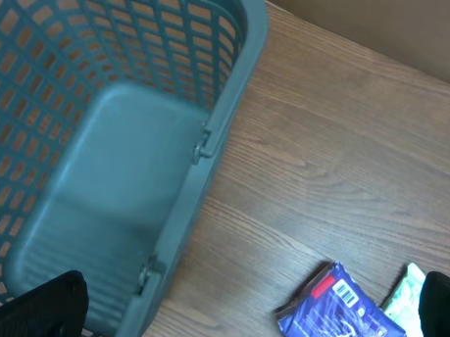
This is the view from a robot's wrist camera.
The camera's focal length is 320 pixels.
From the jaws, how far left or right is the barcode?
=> 125 mm right
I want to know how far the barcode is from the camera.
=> 424 mm
